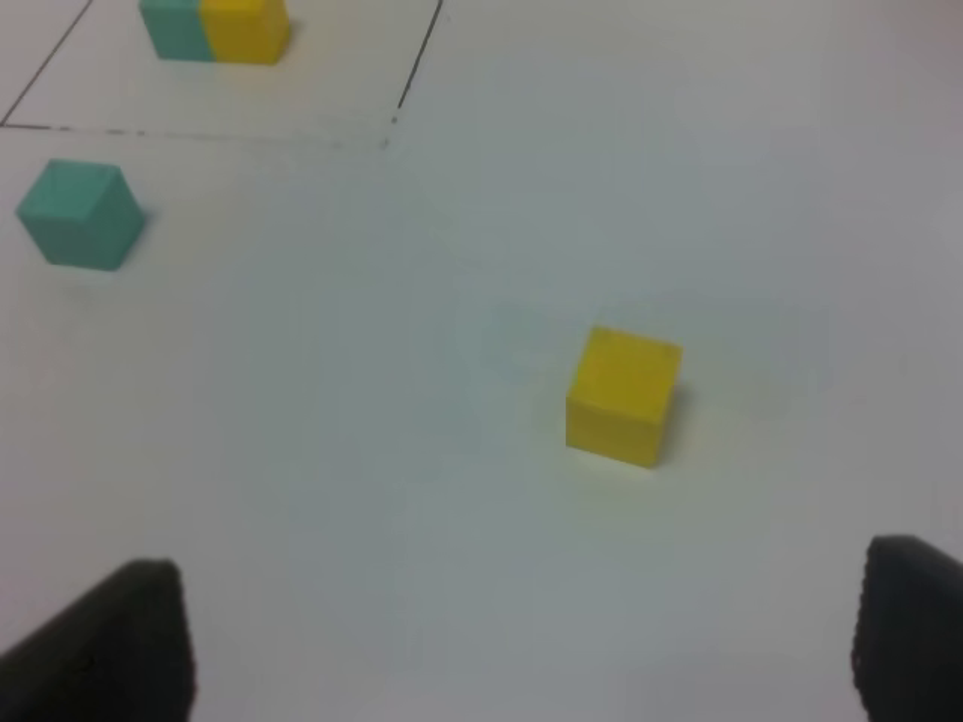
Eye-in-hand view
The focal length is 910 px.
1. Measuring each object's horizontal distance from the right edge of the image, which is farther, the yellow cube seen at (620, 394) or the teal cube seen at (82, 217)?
the teal cube
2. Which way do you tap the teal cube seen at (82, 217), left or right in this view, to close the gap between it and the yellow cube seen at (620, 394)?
right
